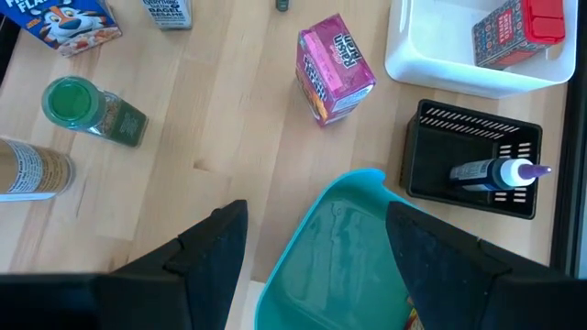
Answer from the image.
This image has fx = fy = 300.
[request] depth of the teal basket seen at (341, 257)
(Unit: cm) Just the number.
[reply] 35.7
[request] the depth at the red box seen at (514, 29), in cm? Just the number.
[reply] 34.5
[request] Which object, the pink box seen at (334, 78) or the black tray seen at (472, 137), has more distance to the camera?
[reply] black tray
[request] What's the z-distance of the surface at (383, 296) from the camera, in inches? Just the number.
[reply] 14.1
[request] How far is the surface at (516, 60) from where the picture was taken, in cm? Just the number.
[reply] 37.0
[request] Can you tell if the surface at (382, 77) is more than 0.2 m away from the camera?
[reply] Yep.
